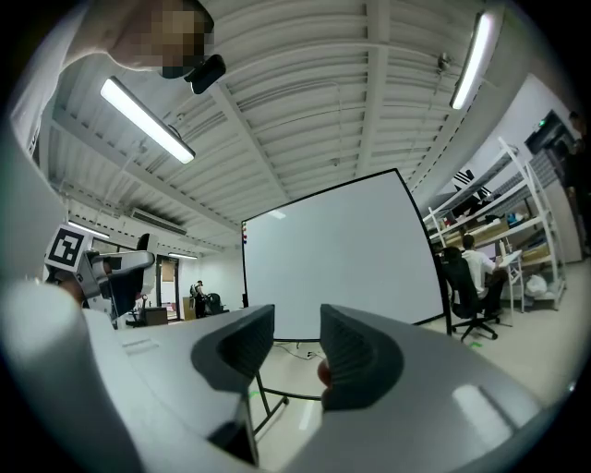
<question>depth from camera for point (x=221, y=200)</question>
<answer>Estimated at 2.70 m.</answer>
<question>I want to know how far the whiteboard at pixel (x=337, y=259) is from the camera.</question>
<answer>0.75 m, roughly.</answer>
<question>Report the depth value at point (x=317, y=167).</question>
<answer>Somewhere near 2.31 m.</answer>
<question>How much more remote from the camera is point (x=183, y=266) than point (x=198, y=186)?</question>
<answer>2.83 m.</answer>
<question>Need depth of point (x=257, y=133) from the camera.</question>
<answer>I'd say 1.51 m.</answer>
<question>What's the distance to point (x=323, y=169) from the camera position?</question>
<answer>Somewhere near 2.38 m.</answer>
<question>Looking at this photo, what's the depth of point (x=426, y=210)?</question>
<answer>3.72 m.</answer>
